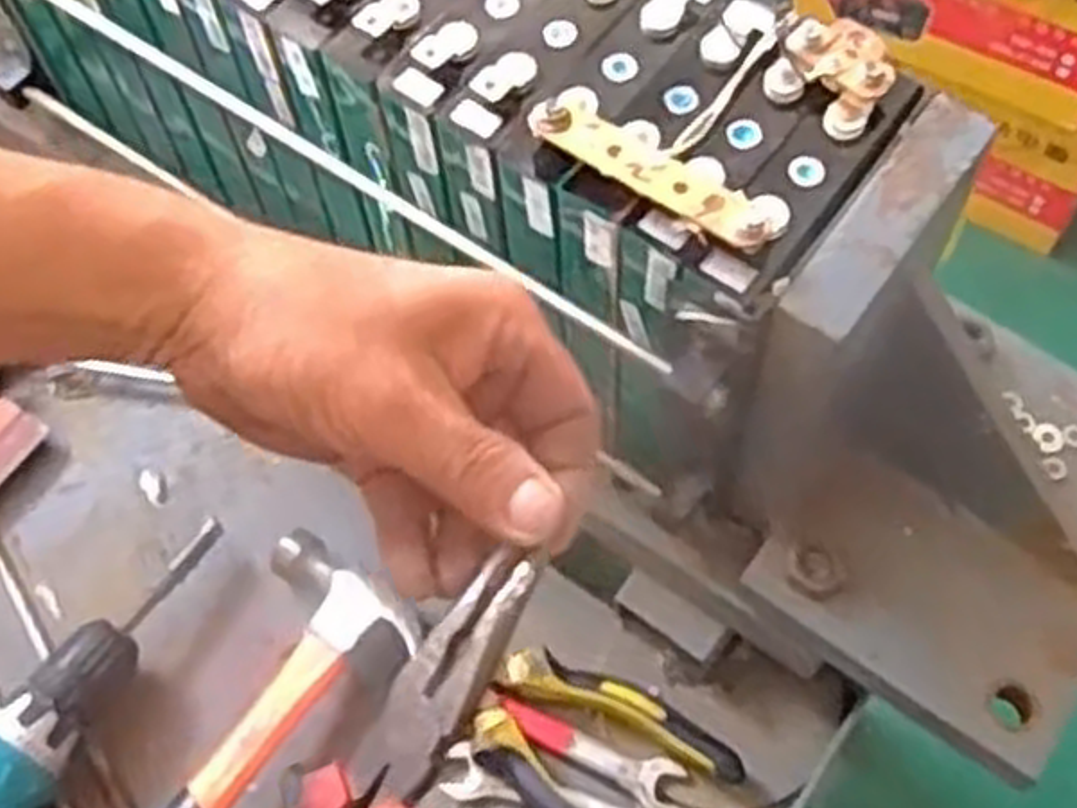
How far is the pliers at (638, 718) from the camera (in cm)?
70.2
